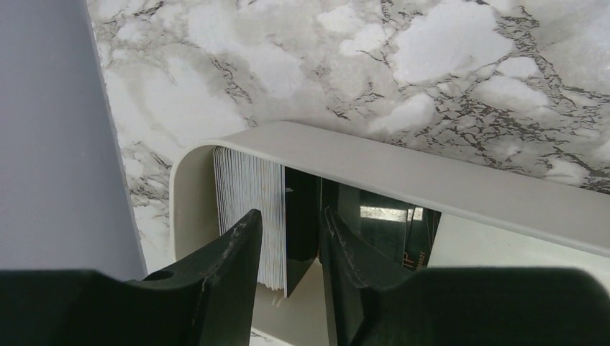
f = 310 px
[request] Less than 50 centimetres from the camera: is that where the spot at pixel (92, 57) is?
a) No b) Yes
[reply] b)
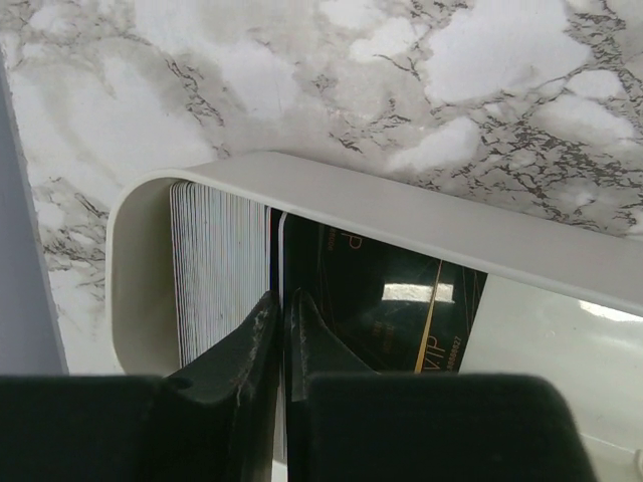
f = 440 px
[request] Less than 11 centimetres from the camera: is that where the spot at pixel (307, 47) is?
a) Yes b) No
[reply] b)
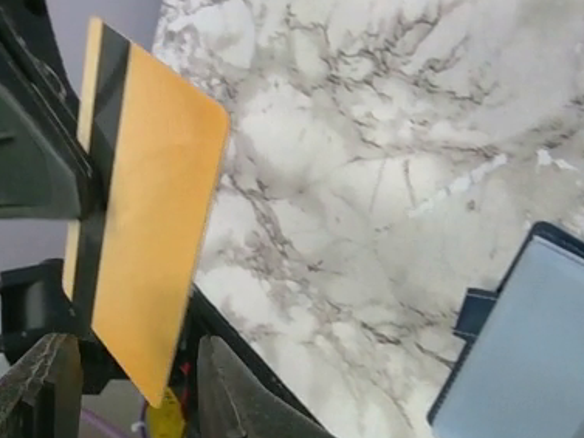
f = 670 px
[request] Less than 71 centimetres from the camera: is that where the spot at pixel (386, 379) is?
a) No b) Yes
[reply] b)
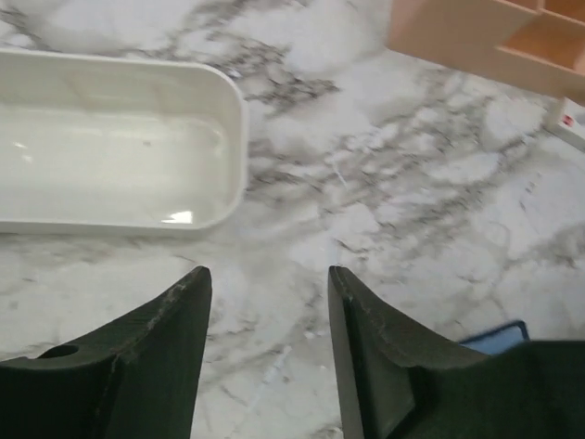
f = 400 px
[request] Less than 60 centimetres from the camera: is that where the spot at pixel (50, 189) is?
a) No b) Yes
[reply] b)
